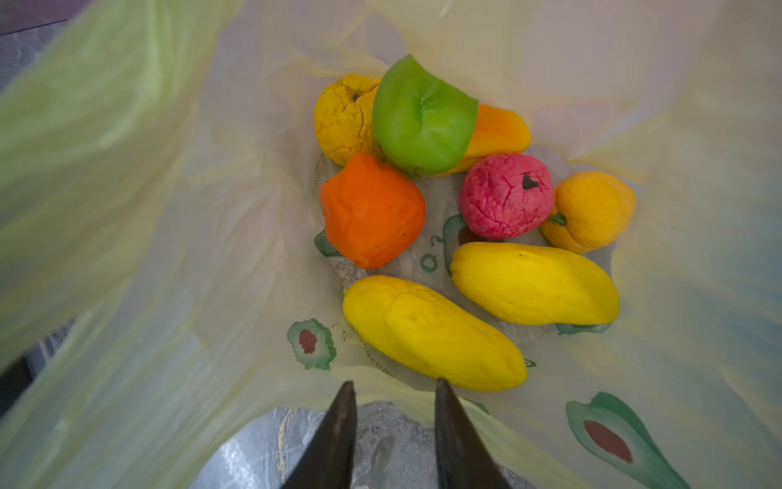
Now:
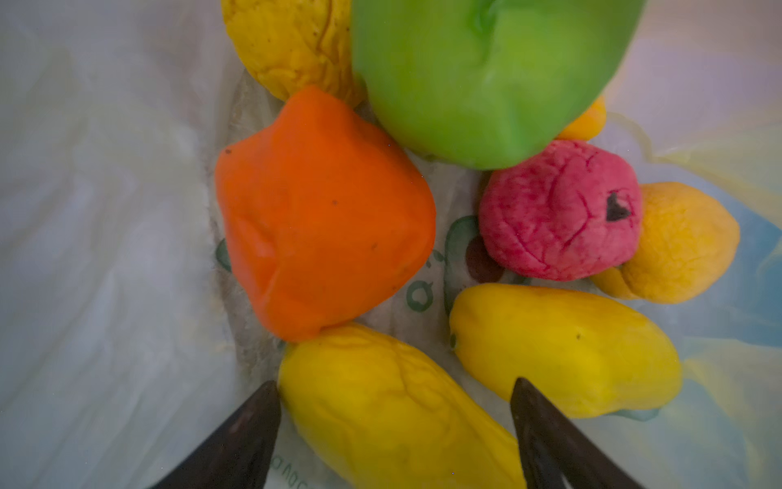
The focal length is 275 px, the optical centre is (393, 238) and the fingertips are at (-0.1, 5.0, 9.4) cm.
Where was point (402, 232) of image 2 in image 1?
[402, 202]
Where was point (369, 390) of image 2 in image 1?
[389, 292]
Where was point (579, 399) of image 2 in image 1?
[530, 295]
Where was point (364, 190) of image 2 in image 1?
[384, 189]
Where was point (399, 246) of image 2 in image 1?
[402, 208]
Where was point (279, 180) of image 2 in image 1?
[349, 187]
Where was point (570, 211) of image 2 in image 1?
[499, 186]
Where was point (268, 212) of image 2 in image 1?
[347, 199]
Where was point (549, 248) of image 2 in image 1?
[496, 211]
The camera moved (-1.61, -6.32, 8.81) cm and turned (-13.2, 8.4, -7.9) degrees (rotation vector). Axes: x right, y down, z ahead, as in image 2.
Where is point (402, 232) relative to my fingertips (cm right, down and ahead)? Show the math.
In image 1: (402, 202)
Lens distortion: small
Without the rotation = (402, 202) rotated by (13.2, -8.4, 7.9) degrees = (371, 133)
Disparity in y = 133 - 232 = -99 px
Pixels from centre = 133 - 238 = -105 px
Depth = (focal length * move down - pixels from centre * move ahead) / disparity = (275 * (-6.32) - (-105) * 8.81) / (-99) = (-1738 - (-925.05)) / (-99) = -812.95 / (-99) = 8.2 cm
Right of the camera = (x - centre x) * depth / focal length = (402 - 393) * 8.2 / 275 = 0.3 cm
Down from the camera = (y - centre y) * depth / focal length = (232 - 238) * 8.2 / 275 = -0.2 cm
From the fingertips = (right, down, depth) - fingertips = (0.3, -0.2, 8.2) - (-0.1, 5.0, 9.4) = (0.4, -5.2, -1.2) cm
Between the fingers? no
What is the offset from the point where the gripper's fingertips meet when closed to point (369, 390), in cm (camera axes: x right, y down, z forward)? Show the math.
In image 1: (389, 292)
Lens distortion: small
Without the rotation = (389, 292) rotated by (13.2, -8.4, 7.9) degrees = (346, 225)
Disparity in y = 225 - 390 = -165 px
Pixels from centre = 225 - 238 = -13 px
Depth = (focal length * move down - pixels from centre * move ahead) / disparity = (275 * (-6.32) - (-13) * 8.81) / (-165) = (-1738 - (-114.53)) / (-165) = -1623.47 / (-165) = 9.8 cm
Right of the camera: about -0.9 cm
Down from the camera: about 5.1 cm
From the fingertips = (right, down, depth) - fingertips = (-0.9, 5.1, 9.8) - (-0.1, 5.0, 9.4) = (-0.8, 0.1, 0.4) cm
Between the fingers? yes
